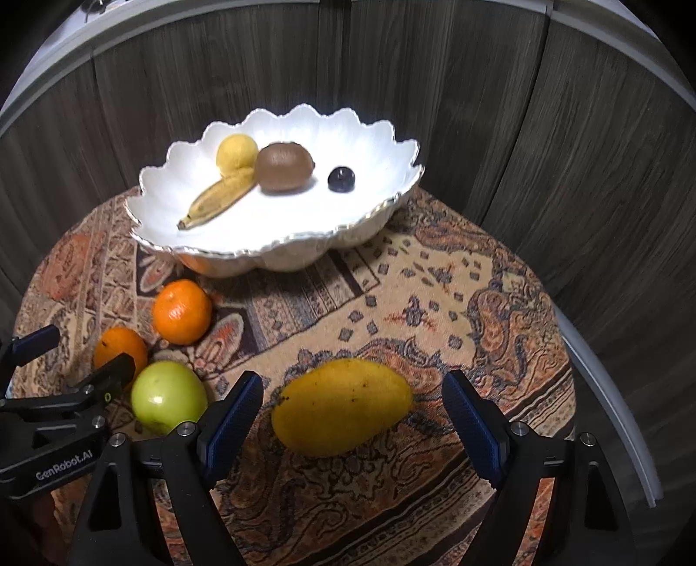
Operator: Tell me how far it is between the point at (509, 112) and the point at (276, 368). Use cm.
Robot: 33.5
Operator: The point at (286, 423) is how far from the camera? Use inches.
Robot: 4.6
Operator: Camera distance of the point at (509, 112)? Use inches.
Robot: 7.9
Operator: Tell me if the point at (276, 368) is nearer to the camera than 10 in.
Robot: Yes
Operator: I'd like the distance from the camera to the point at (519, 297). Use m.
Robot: 0.210
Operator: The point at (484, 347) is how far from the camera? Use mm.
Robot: 180
